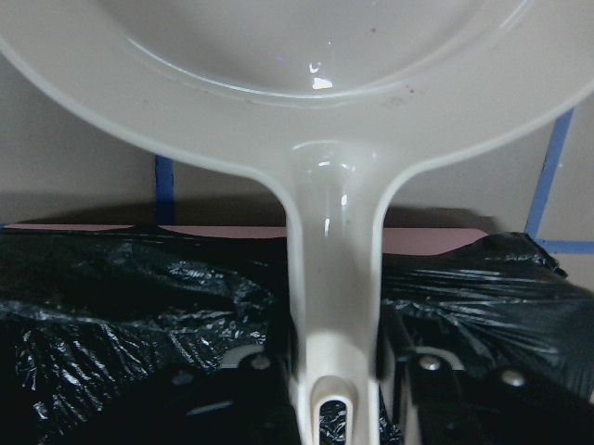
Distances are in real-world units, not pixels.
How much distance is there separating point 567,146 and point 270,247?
0.666 ft

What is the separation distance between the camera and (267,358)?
11.0cm

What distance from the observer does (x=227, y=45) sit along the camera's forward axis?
176 millimetres

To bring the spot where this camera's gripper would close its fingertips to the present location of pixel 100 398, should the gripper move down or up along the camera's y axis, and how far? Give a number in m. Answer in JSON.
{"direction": "down", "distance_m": 0.081}

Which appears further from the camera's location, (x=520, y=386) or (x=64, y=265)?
(x=64, y=265)

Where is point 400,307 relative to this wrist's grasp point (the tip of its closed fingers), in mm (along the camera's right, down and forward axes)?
(27, -4, 13)

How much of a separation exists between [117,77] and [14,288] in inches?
3.57

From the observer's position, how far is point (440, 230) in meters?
0.27

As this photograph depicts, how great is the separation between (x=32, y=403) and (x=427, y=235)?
0.880 ft

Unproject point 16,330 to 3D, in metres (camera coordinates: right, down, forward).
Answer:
(-0.176, 0.067, 0.264)

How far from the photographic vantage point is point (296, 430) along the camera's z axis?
76mm

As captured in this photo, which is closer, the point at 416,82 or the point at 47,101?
the point at 416,82

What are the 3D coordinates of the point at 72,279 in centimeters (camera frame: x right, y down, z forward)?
(-9.6, 2.4, 17.9)

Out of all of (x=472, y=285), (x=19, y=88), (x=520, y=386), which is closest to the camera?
(x=520, y=386)

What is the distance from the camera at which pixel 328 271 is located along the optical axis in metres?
0.14

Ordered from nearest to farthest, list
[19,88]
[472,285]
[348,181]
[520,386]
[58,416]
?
[520,386], [348,181], [472,285], [19,88], [58,416]

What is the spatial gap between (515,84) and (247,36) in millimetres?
103

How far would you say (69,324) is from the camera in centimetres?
15.5

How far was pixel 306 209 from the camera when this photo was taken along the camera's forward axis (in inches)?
5.57

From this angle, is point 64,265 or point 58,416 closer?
point 64,265

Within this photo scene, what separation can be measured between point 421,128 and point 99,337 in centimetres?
23.7

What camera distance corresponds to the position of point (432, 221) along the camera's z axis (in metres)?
0.28

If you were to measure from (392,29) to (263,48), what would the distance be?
5.3 centimetres

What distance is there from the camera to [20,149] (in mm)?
236

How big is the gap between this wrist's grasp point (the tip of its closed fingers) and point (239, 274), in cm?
4.5

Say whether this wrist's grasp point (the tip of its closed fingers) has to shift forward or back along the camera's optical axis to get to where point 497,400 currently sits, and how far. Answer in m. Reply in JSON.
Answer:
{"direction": "back", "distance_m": 0.058}

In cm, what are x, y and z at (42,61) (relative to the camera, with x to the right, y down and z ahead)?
(-7.6, -4.6, 12.6)
